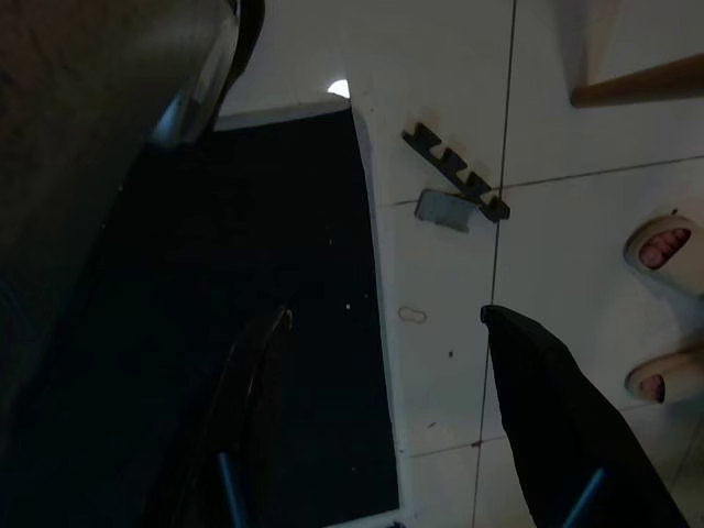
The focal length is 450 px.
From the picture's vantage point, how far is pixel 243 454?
0.231ft

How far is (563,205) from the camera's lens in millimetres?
695

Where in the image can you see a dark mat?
(220, 308)

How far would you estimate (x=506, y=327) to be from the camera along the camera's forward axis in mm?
102

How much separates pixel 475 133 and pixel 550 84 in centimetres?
11.6

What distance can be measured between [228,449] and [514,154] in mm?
646

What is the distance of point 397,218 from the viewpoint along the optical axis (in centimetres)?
65.3

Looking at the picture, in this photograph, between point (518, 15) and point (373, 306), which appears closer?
point (518, 15)

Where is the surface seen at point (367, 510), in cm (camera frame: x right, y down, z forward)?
(3.5, 57.2, 99.6)

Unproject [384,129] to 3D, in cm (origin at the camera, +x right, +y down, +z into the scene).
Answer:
(4.2, -16.9, 58.7)

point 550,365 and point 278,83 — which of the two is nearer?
point 550,365

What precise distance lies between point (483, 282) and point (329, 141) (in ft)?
1.152

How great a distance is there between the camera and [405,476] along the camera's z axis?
37.69 inches

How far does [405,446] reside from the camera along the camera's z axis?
2.978ft

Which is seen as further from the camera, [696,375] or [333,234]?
[696,375]

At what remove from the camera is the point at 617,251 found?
762 mm

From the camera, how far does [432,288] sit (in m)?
0.728

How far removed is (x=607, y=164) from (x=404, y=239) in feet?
1.084
